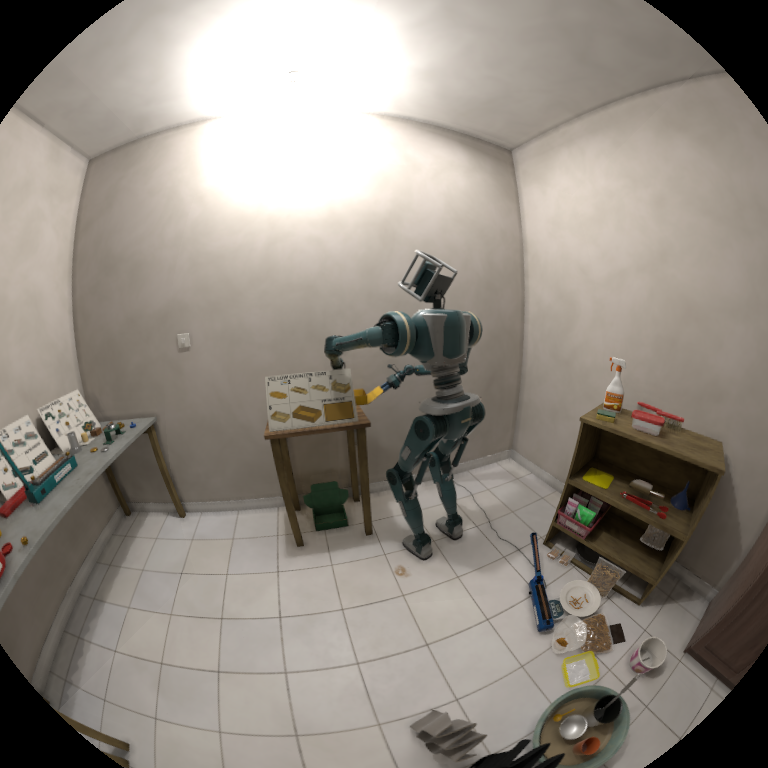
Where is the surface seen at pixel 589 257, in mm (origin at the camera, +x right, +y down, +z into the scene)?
(1274, -784, 1280)

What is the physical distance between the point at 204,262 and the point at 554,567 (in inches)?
101.36

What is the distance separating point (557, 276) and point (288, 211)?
177.5cm

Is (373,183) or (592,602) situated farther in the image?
(373,183)

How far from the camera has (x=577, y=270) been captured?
1.397m

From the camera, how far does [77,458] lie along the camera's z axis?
0.744 meters

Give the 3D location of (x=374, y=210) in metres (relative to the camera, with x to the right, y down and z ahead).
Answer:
(-0.057, -1.046, 1.462)

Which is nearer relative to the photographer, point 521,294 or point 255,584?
point 255,584

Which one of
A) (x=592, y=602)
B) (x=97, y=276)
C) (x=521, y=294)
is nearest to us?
(x=592, y=602)

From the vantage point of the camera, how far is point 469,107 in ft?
3.672

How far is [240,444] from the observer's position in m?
1.569

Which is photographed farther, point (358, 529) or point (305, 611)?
point (358, 529)

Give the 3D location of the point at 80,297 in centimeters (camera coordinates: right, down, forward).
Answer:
(-198.6, -56.6, 97.7)

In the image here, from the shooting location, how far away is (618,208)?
0.966m

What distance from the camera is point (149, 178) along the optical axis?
3.130 ft

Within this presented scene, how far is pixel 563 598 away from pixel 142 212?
3094mm

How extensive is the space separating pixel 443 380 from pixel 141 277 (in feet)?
5.889

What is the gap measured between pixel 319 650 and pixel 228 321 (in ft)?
5.592

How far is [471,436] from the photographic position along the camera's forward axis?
2.077 meters

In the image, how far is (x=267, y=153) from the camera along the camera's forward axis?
1171 millimetres

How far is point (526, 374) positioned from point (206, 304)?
2.284 metres

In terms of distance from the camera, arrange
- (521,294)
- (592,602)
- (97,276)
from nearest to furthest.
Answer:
1. (592,602)
2. (97,276)
3. (521,294)

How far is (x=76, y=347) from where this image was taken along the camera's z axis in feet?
3.403
